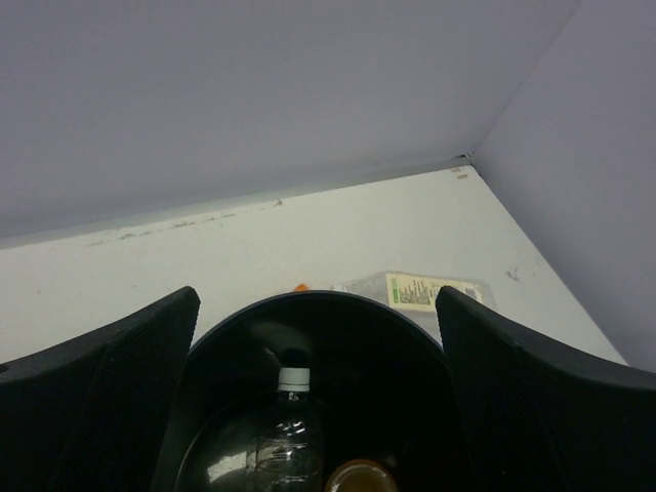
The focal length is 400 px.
Please determine how far apart the point at (99, 107) and the white cap at pixel (294, 379) are. Answer in inches. Digits only.

14.5

Please determine how far apart the point at (259, 80) and the point at (521, 150) are. Answer in inches. Digits only.

21.8

Please determine how far apart the point at (321, 183) and the point at (27, 192) are. Answer in inches. Digits only.

16.7

Please determine how far apart the point at (16, 179) and the point at (286, 264) are. Answer in inches. Digits only.

13.7

The white cap at pixel (294, 379) and the point at (286, 264): which is further from the camera?

point at (286, 264)

